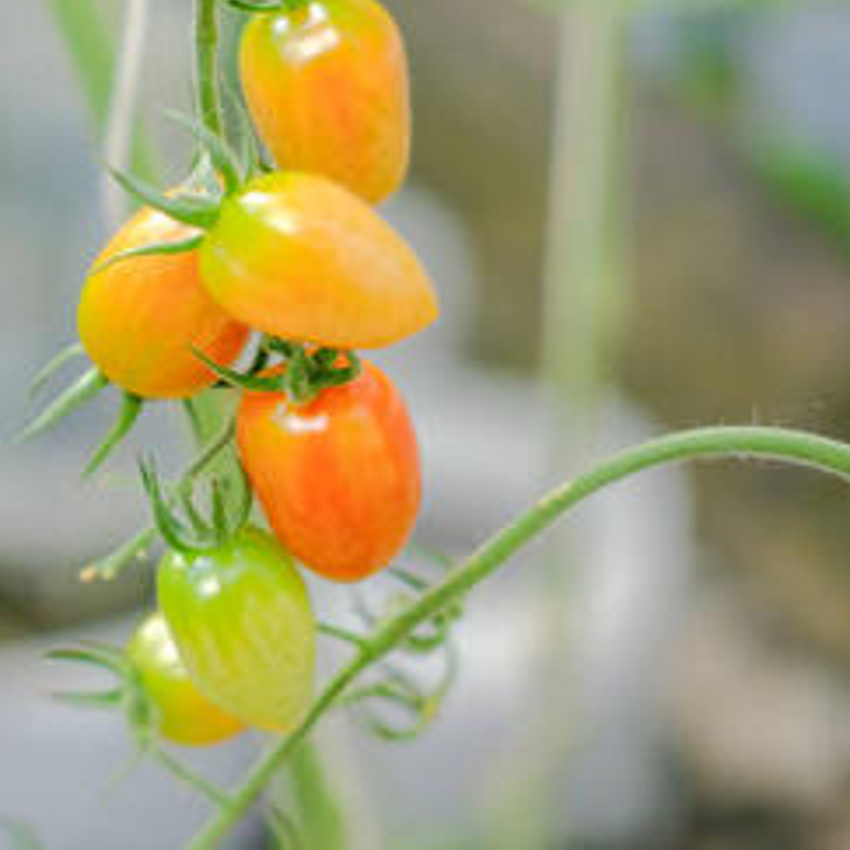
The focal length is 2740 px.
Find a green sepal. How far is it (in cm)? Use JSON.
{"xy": [169, 201], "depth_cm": 42.7}
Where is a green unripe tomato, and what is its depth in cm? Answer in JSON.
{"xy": [243, 627], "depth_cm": 43.5}
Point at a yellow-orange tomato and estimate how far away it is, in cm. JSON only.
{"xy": [313, 264], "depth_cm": 40.5}
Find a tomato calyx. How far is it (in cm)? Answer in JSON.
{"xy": [295, 372], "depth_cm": 43.3}
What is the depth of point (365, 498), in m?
0.432
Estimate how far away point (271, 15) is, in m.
0.444
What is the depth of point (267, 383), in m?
0.440
